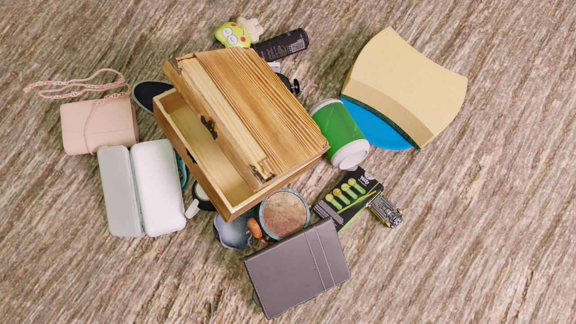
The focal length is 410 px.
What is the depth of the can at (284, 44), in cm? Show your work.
Edges: (257, 54), (307, 35)
Real size ≈ 12.8 cm
Apparent size = √((307 - 257)² + (54 - 35)²) = 53 px
Depth = focal length × real size / apparent size = 410 × 12.8 / 53 = 99.0 cm
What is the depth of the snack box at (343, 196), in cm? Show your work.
Edges: (321, 219), (367, 172)
Real size ≈ 14.9 cm
Apparent size = √((367 - 321)² + (219 - 172)²) = 66 px
Depth = focal length × real size / apparent size = 410 × 14.9 / 66 = 92.6 cm
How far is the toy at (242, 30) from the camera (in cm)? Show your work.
Edges: (214, 32), (263, 32)
Real size ≈ 11.8 cm
Apparent size = 263 - 214 = 49 px
Depth = focal length × real size / apparent size = 410 × 11.8 / 49 = 98.7 cm
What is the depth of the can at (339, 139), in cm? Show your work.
Edges: (314, 105), (356, 169)
Real size ≈ 16.2 cm
Apparent size = √((356 - 314)² + (169 - 105)²) = 77 px
Depth = focal length × real size / apparent size = 410 × 16.2 / 77 = 86.3 cm
